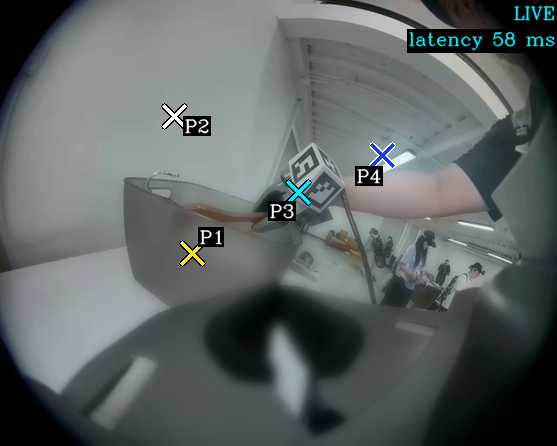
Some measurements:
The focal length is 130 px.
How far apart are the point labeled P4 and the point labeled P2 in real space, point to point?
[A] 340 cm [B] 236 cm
[A]
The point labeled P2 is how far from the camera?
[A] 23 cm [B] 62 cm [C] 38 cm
[C]
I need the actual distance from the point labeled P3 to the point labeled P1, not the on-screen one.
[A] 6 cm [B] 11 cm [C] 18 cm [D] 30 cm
[C]
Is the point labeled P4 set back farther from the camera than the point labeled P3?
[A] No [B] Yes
[B]
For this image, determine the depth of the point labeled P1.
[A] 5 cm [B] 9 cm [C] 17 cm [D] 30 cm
[C]
